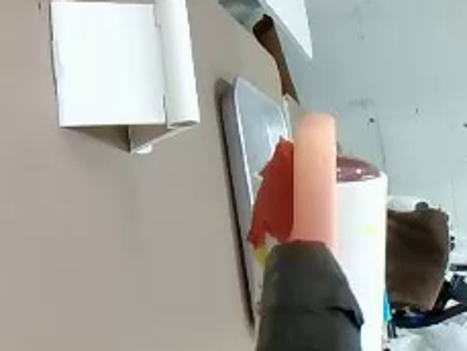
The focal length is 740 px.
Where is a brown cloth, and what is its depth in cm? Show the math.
Location: (419, 245)
Edges: (418, 209), (418, 307)
Apparent size = 307 − 209 = 98 px
Actual size ≈ 15.6 cm
Distance from the camera = focal length × actual size / apparent size = 740 × 15.6 / 98 = 117.8 cm
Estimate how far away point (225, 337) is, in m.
0.86
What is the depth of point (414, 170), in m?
4.04
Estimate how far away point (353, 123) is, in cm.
414.2
